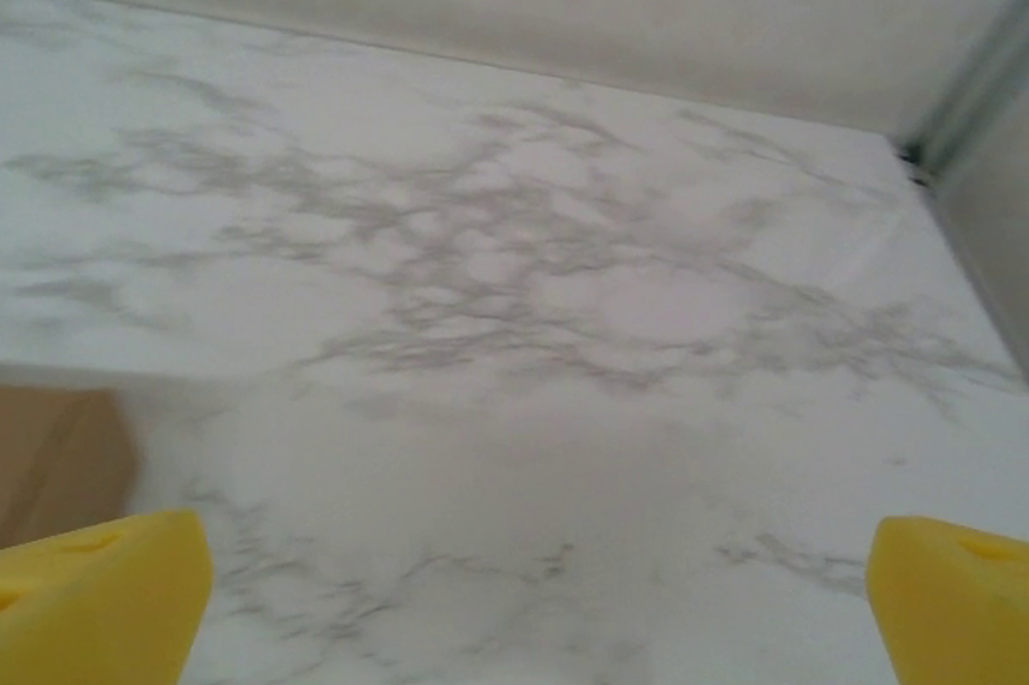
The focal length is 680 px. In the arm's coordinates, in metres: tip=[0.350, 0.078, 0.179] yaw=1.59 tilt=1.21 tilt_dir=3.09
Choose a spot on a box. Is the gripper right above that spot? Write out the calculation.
Box: at (48, 461)
Going straight down, the gripper lands: below the image
Offset right in the image ≈ -0.130 m
Offset up in the image ≈ 0.063 m
Image right, in the arm's axes = (cos(yaw), sin(yaw)) = (cos(1.59), sin(1.59)) = (-0.019, 1.000)
Image up, in the arm's axes = (-sin(yaw), cos(yaw)) = (-1.000, -0.019)
Move = offset right × image right + offset up × image up = -0.130 × (-0.019, 1.000) + 0.063 × (-1.000, -0.019) = (-0.061, -0.131) m
Goal = tip + move = (0.350, 0.078) + (-0.061, -0.131) = (0.289, -0.053) m
Length of the move = √((-0.061)² + (-0.131)²) = 0.145 m
Lined up (within 0.02 m)? 0.145 ≥ 0.02, so no
